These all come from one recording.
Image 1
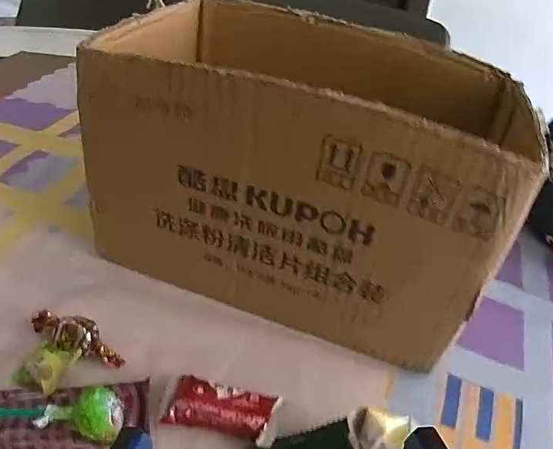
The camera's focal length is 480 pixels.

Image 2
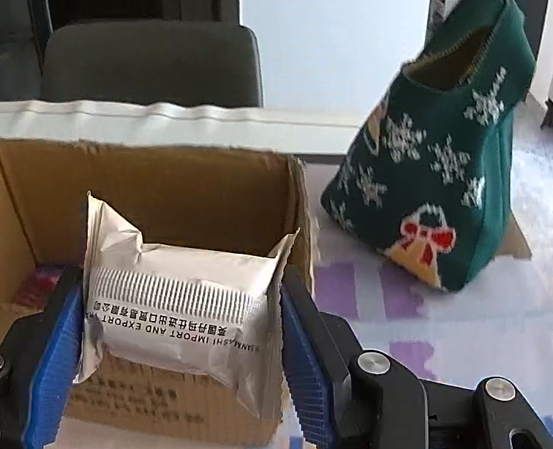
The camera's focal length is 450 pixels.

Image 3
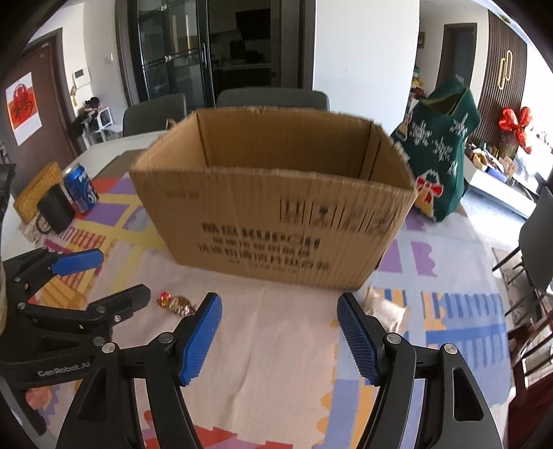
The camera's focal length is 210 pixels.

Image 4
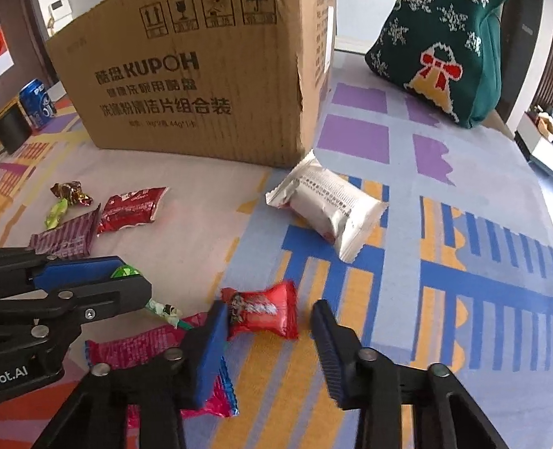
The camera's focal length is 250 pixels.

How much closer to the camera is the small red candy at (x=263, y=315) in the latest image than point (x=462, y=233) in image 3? 18.3 centimeters
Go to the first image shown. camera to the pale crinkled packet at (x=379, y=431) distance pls 19.1 centimeters
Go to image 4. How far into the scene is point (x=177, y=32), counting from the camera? 10.4 centimeters
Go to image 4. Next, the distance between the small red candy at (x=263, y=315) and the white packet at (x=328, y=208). 6.5 centimeters
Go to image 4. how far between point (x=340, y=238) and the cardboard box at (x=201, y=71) 12.7 centimeters
